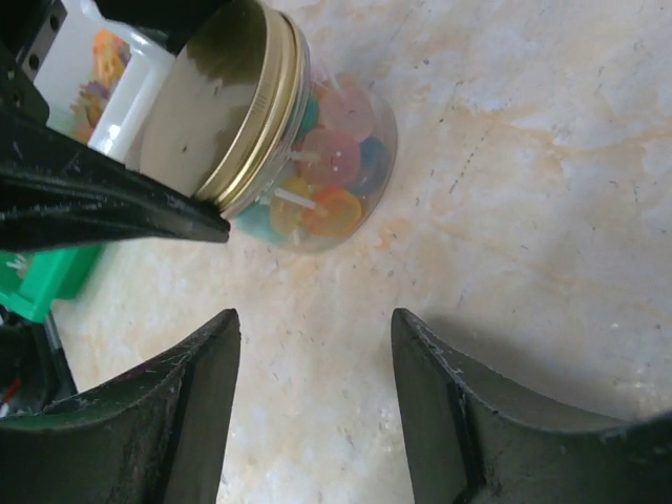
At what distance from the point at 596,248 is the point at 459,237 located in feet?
0.14

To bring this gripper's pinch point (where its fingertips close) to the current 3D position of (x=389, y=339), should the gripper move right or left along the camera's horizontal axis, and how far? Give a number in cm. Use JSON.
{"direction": "right", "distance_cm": 2.5}

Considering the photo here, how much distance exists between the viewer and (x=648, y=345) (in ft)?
0.36

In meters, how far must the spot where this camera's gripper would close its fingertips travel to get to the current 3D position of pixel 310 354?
0.04

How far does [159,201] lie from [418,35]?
12.9cm

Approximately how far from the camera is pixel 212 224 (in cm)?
15.0

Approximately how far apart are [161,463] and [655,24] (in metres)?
0.16

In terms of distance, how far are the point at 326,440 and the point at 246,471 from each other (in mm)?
49

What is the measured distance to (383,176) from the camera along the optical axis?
177 millimetres

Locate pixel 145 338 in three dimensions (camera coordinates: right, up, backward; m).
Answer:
(-0.122, -0.055, -0.287)

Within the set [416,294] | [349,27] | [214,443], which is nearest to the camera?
[214,443]

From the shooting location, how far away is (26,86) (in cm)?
15.6

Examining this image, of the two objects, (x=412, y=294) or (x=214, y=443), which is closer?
(x=214, y=443)

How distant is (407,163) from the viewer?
0.18 meters

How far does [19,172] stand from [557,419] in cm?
12.8

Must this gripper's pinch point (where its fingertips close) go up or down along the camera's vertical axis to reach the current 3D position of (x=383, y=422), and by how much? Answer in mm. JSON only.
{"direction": "down", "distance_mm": 36}

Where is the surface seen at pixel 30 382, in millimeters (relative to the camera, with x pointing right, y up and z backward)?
(-267, -115, -389)

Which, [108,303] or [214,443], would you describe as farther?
[108,303]

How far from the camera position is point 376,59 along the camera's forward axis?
0.677ft

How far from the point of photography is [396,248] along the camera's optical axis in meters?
0.17

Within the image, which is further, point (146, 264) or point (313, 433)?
point (146, 264)

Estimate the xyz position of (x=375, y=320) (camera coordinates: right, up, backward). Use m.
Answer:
(0.014, -0.025, -0.167)

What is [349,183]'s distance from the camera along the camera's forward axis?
0.17 m

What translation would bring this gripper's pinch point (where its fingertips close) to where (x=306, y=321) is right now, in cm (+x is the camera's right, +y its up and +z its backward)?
(-0.6, -0.8, -4.3)

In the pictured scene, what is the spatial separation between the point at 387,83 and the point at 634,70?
0.10 m

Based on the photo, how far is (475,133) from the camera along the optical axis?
15.9 centimetres

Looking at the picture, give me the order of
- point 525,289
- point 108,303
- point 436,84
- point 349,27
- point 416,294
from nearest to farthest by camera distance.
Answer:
point 525,289
point 416,294
point 436,84
point 349,27
point 108,303
